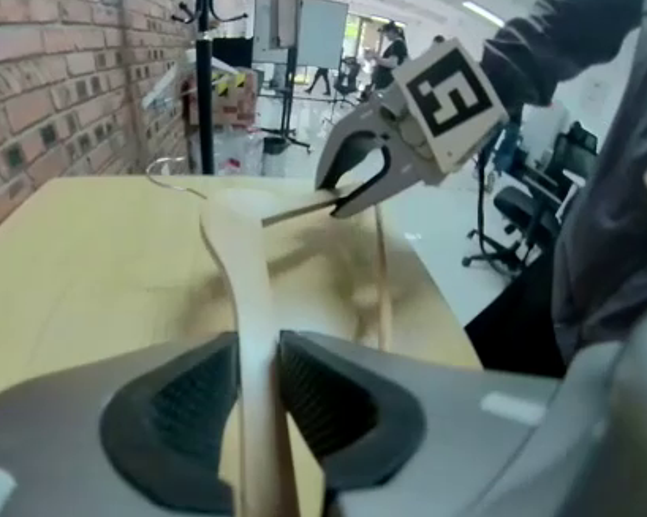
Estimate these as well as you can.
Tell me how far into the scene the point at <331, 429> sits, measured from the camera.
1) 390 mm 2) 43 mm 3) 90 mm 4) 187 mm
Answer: 3) 90 mm
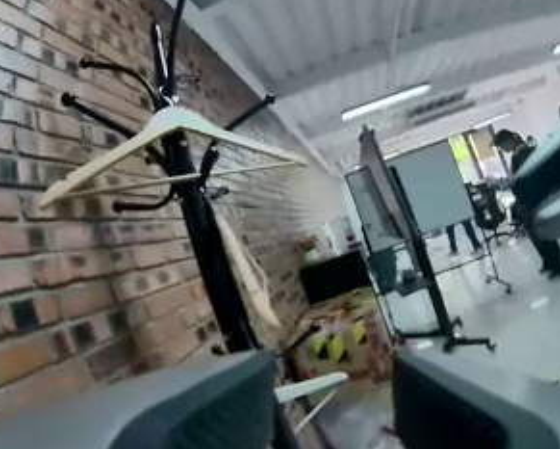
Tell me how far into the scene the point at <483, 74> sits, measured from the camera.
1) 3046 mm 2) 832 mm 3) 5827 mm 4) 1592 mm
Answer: 1) 3046 mm
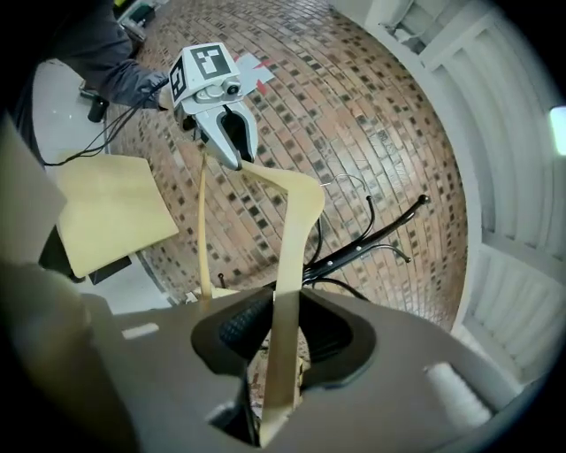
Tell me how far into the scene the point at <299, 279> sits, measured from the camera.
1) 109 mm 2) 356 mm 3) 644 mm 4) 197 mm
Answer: 1) 109 mm
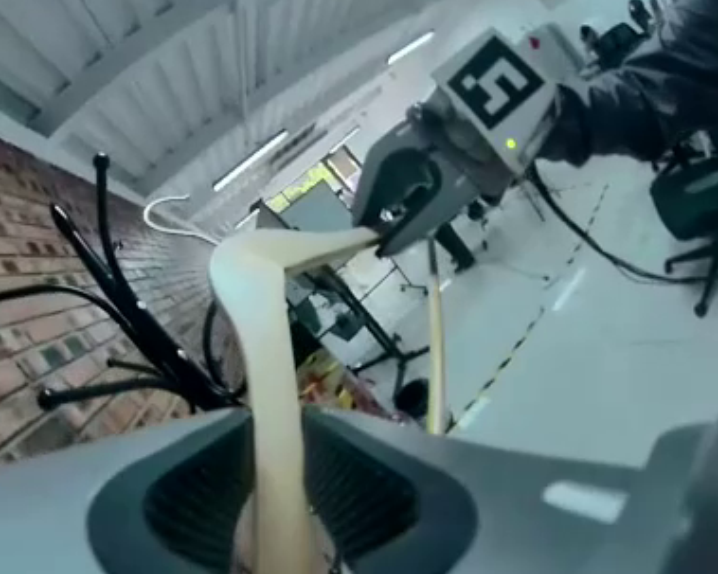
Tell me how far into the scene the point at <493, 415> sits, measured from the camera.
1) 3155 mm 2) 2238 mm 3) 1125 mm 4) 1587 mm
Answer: 4) 1587 mm
